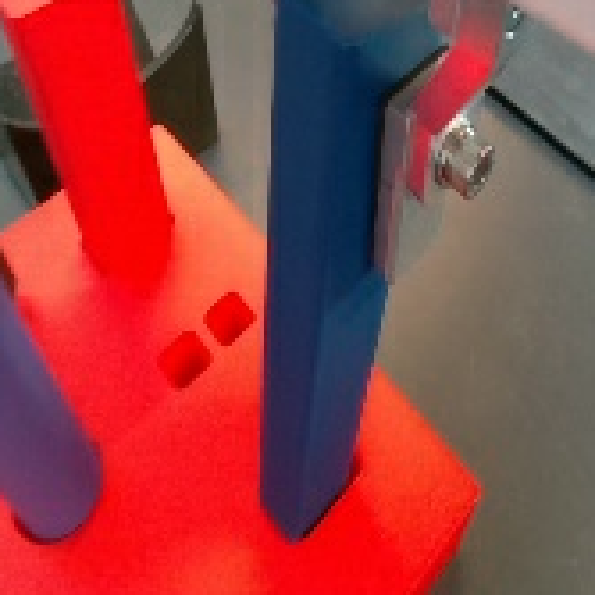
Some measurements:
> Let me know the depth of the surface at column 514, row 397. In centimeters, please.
29.0 centimeters from the camera.
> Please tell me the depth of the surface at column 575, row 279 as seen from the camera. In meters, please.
Its depth is about 0.324 meters.
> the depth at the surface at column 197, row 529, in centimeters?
21.3 centimeters.
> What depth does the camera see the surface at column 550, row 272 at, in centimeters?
Roughly 32.7 centimeters from the viewpoint.
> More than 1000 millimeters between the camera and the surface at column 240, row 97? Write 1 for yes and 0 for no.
0
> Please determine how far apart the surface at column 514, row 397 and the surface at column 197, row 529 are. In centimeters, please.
Around 17.4 centimeters.
